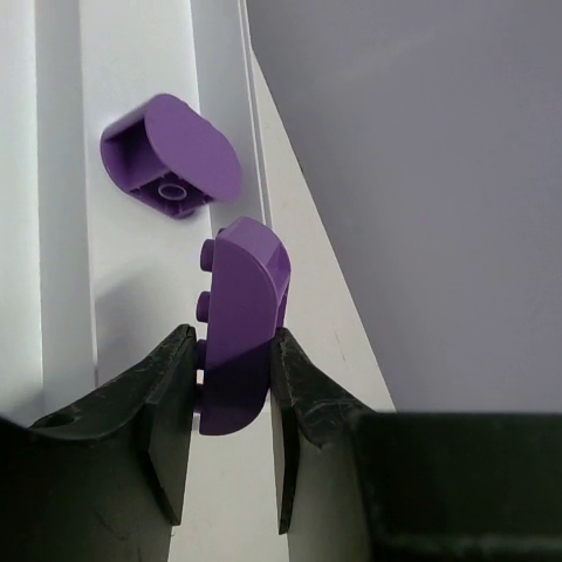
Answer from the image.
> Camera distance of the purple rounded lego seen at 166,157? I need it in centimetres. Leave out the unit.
19.4
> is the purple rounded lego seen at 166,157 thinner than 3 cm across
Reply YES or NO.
NO
